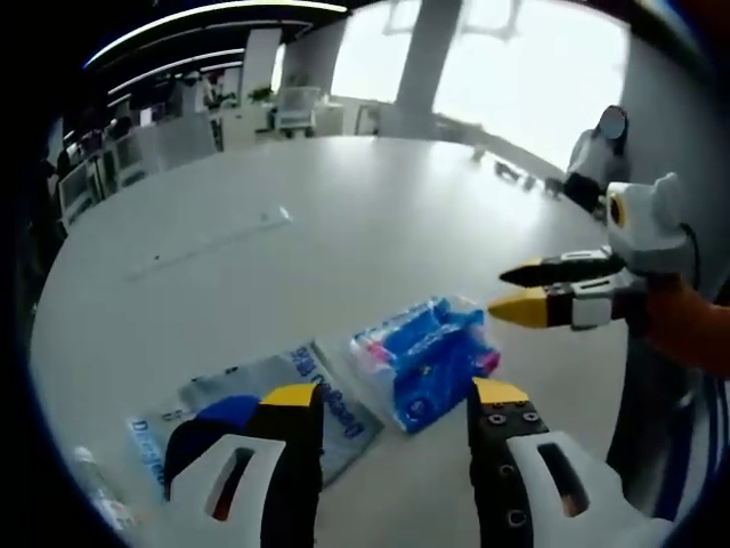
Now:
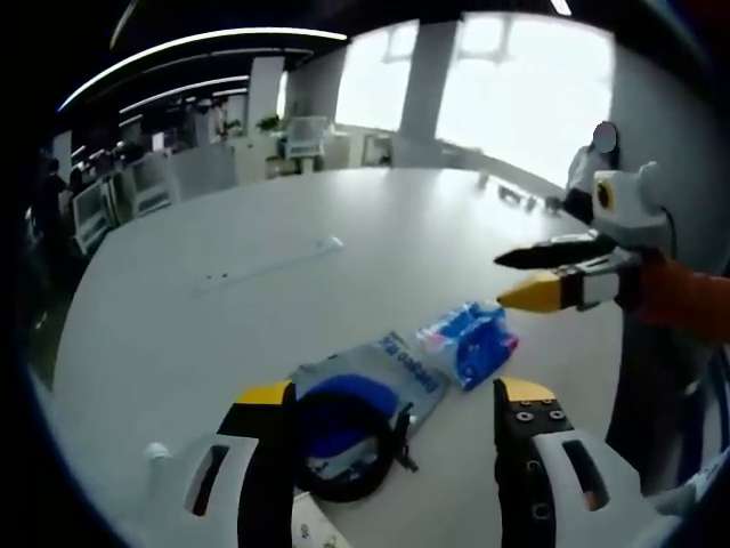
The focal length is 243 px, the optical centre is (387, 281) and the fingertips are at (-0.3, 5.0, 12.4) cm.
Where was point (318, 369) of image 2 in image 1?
[211, 385]
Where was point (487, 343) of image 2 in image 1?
[454, 360]
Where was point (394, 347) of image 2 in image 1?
[309, 364]
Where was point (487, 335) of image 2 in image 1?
[455, 348]
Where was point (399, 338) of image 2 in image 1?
[319, 351]
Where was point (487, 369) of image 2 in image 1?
[449, 400]
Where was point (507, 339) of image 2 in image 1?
[483, 356]
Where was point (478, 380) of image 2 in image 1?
[430, 419]
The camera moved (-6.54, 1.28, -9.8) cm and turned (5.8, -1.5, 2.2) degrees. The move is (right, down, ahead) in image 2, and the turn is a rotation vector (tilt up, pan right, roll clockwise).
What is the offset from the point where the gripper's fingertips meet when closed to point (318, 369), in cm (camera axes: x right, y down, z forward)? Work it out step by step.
In image 1: (211, 385)
Lens distortion: too large to triangulate
Depth ≈ 24.5 cm
Right of the camera ≈ -7.5 cm
Down from the camera ≈ 9.5 cm
Offset = (right, down, depth) - fingertips = (-7.5, 9.5, 24.5) - (-0.3, 5.0, 12.4) = (-7.2, 4.5, 12.1) cm
Between the fingers? no
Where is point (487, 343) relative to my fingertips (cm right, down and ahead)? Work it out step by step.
In image 1: (454, 360)
Lens distortion: small
Corrected for the turn = (454, 360) rotated by (-5.8, 1.5, -2.2) degrees = (467, 386)
Disparity in y = 386 - 343 = 43 px
Pixels from centre = 386 - 281 = 105 px
Depth = (focal length · move down - pixels from centre · move ahead) / disparity = (243 · 1.28 - 105 · (-9.8)) / 43 = (311.04 - (-1029)) / 43 = 1340.04 / 43 = 31.2 cm
Right of the camera ≈ 14.0 cm
Down from the camera ≈ 8.6 cm
Offset = (right, down, depth) - fingertips = (14.0, 8.6, 31.2) - (-0.3, 5.0, 12.4) = (14.3, 3.6, 18.8) cm
Between the fingers? no
